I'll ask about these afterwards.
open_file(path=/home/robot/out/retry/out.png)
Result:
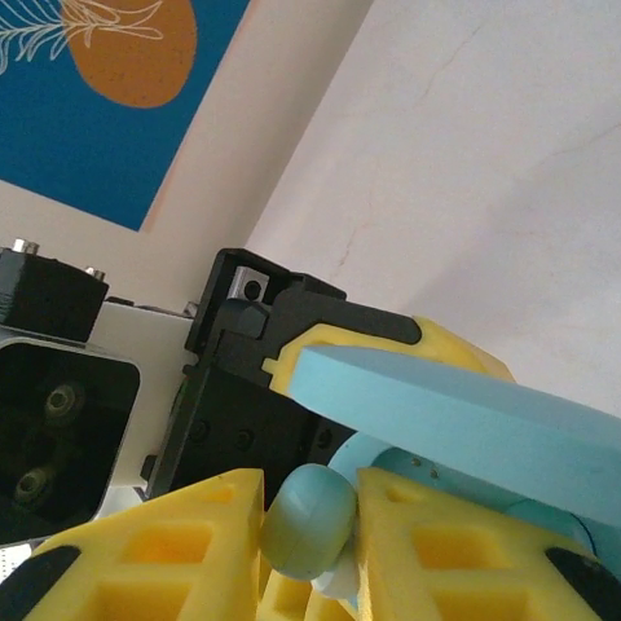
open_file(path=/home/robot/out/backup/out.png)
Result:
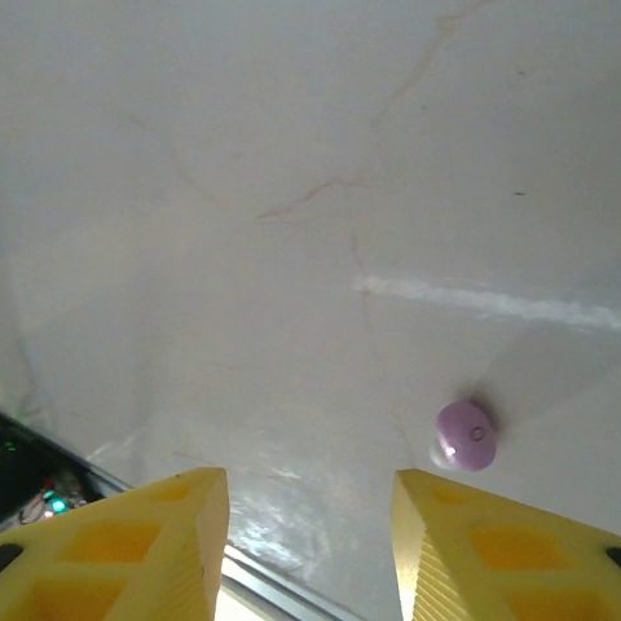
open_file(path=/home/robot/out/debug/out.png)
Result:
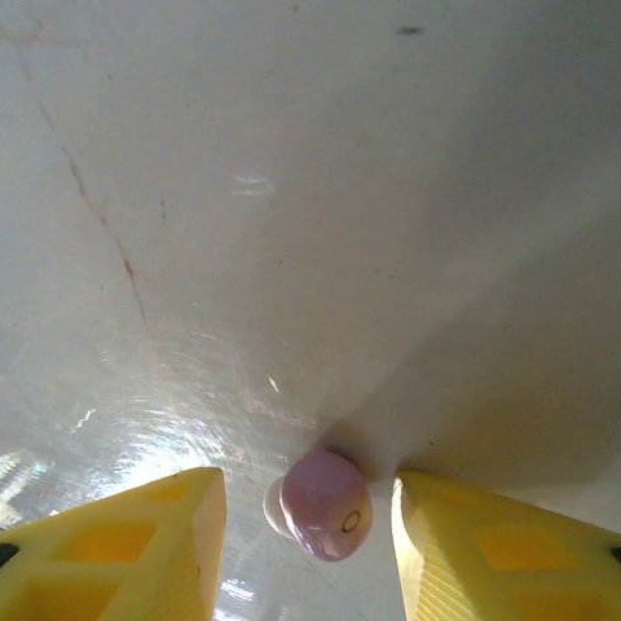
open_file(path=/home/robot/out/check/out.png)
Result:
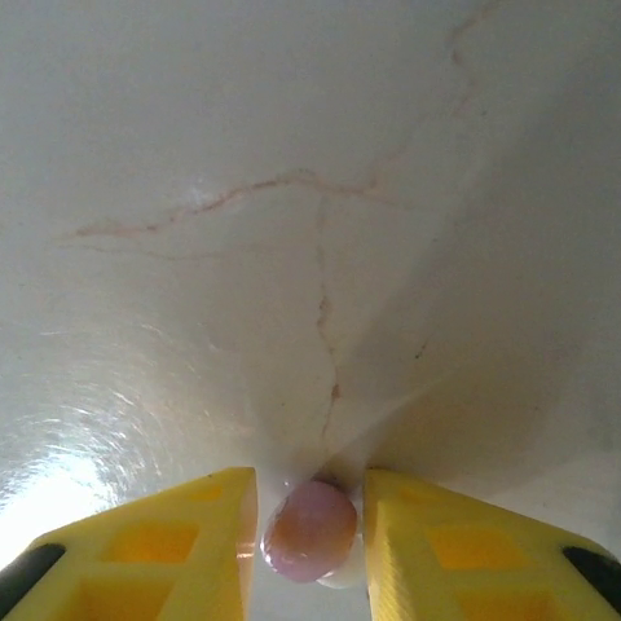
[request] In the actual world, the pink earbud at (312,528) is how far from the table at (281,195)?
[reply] 59 mm.
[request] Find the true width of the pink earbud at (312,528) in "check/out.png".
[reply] 16 mm.
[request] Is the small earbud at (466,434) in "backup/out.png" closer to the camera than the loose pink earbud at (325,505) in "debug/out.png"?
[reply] No.
